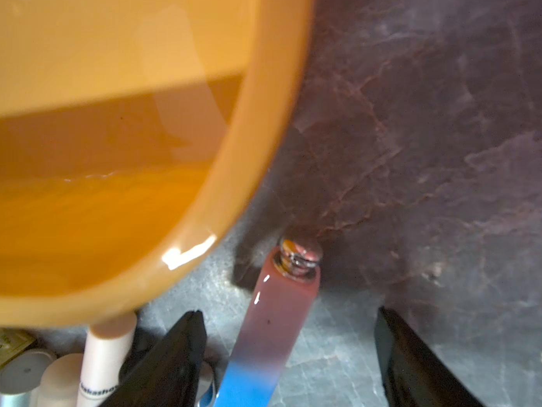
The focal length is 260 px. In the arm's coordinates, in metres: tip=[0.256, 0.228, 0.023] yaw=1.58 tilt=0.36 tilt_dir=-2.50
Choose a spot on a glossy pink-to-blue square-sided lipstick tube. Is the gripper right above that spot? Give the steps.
Glossy pink-to-blue square-sided lipstick tube: at (274, 326)
Spot straight below the gripper: (288, 327)
Gap right in the image ≈ -0.004 m
Gap up in the image ≈ 0.004 m
Image right, in the arm's axes = (cos(yaw), sin(yaw)) = (cos(1.58), sin(1.58)) = (-0.009, 1.000)
Image up, in the arm's axes = (-sin(yaw), cos(yaw)) = (-1.000, -0.009)
Move = gap right * image right + gap up * image up = -0.004 * (-0.009, 1.000) + 0.004 * (-1.000, -0.009) = (-0.004, -0.004) m
New position = tip + move = (0.256, 0.228) + (-0.004, -0.004) = (0.252, 0.224) m
Length of the move = sqrt((-0.004)^2 + (-0.004)^2) = 0.006 m
Lined up (within 0.02 m)? 0.006 < 0.02, so yes
